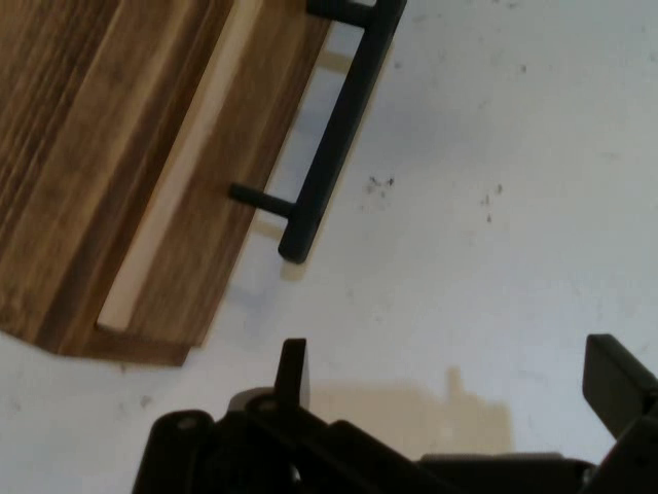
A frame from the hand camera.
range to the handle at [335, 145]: 36.1 centimetres
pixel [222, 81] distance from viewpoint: 32.6 centimetres
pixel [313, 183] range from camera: 35.6 centimetres
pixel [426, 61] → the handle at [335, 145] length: 12.4 centimetres
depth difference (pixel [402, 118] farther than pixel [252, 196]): 6.8 centimetres
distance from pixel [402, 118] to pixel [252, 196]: 13.1 centimetres
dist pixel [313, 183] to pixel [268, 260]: 8.7 centimetres
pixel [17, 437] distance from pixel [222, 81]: 28.1 centimetres
